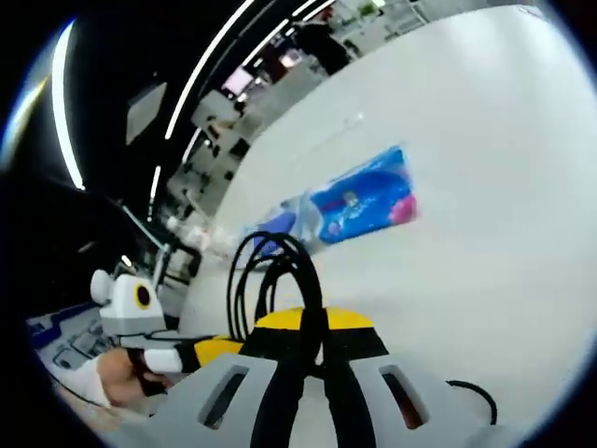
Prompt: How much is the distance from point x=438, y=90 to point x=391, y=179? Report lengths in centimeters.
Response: 21 centimeters

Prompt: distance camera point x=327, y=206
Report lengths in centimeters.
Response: 25 centimeters

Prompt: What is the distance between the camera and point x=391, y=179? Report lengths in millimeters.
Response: 198 millimeters

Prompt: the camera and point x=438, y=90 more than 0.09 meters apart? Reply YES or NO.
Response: YES

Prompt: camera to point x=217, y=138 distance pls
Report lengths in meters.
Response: 3.06 meters

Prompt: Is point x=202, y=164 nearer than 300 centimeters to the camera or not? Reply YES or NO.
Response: NO

